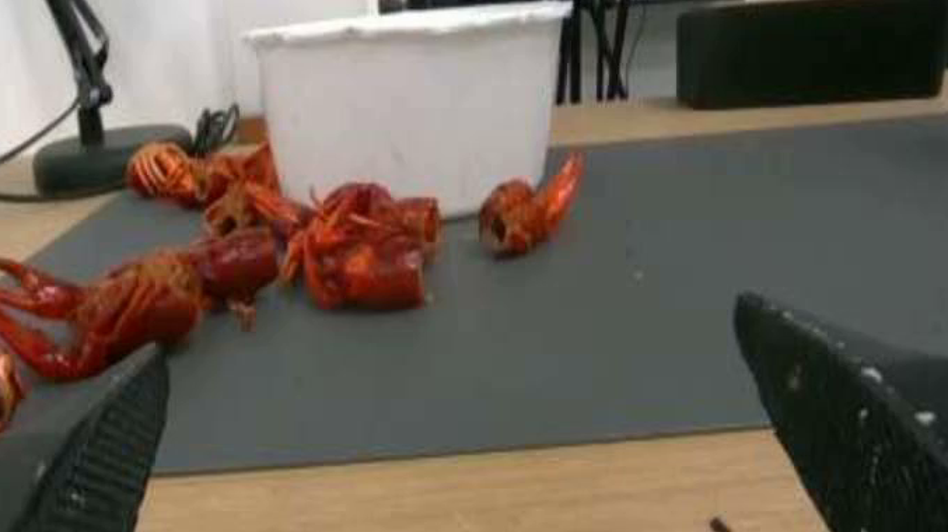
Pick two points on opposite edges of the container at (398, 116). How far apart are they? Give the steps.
Actual size ≈ 17.7 cm
Opposite edges: (268, 127), (552, 104)
Size in the image = √((552 − 268)² + (127 − 104)²) = 285 px
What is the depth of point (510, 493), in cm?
19.3
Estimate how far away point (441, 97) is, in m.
0.384
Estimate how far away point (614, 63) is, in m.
2.046
